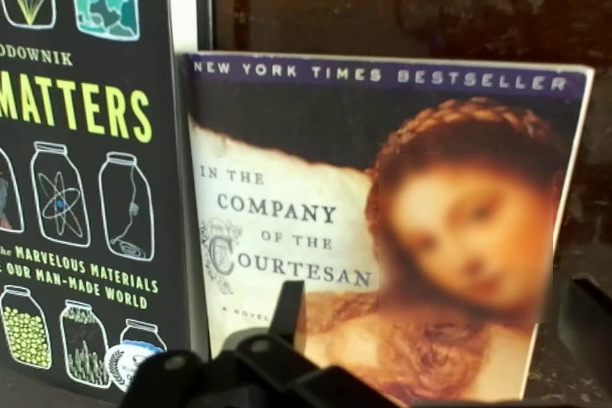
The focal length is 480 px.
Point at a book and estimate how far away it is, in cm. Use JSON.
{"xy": [382, 164], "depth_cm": 16.0}
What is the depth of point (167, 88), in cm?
16.7
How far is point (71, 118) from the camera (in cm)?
18.2
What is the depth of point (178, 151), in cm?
17.6
